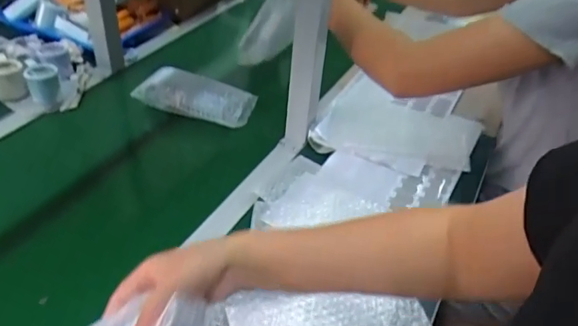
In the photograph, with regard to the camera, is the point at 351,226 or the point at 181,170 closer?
the point at 351,226

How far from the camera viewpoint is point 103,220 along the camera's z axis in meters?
1.36

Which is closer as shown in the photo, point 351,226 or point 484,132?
point 351,226

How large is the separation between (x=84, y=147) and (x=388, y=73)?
79.2cm

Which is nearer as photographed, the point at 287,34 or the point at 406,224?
the point at 406,224

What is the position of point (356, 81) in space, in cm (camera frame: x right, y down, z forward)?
(13.9, -16.8, 102.3)

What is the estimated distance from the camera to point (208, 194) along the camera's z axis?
1411 mm

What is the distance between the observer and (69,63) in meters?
1.01

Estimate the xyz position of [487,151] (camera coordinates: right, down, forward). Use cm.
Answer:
(37.3, -2.1, 93.0)

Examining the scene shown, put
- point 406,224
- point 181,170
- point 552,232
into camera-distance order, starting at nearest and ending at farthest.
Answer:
1. point 552,232
2. point 406,224
3. point 181,170

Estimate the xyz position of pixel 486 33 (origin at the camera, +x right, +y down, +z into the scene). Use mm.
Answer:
(279, -183, 701)

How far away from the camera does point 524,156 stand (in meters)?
0.83

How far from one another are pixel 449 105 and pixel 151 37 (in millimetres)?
719

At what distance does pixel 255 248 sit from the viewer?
0.40 m

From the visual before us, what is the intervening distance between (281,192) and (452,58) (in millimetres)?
306

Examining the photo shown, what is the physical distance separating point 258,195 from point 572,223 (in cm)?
54.9

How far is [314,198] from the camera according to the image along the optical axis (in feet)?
2.36

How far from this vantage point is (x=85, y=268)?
138.4cm

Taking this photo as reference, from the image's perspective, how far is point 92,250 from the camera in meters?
1.38

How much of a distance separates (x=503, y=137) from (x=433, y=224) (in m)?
0.55

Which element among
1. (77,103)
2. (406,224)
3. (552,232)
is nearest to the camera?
(552,232)

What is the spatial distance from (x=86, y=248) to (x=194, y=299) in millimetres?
1078

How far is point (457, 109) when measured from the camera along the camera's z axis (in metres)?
0.97
